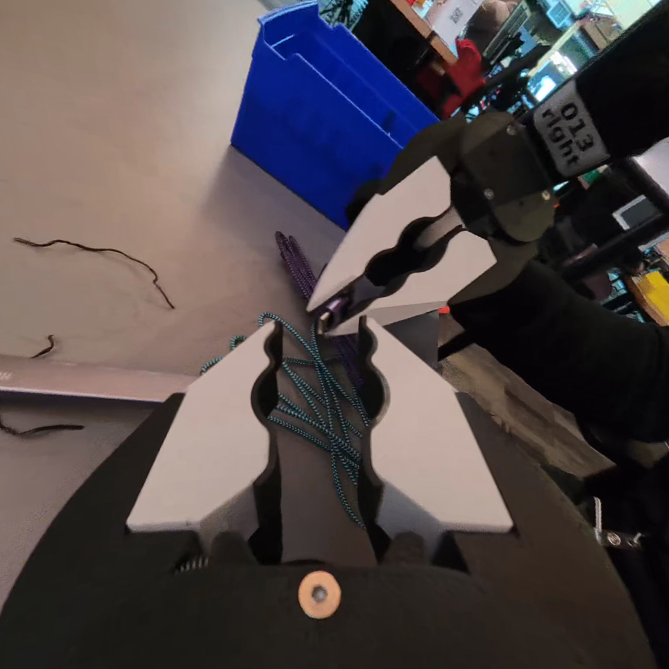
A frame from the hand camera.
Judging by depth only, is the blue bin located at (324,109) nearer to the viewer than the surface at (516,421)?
yep
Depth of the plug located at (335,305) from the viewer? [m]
It's roughly 0.155 meters from the lens.
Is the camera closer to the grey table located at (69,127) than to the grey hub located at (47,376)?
nope
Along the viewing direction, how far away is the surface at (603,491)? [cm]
The surface at (603,491) sits about 41.8 centimeters away.
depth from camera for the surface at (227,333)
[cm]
It's roughly 23.4 centimeters from the lens.
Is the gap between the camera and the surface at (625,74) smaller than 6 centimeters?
nope
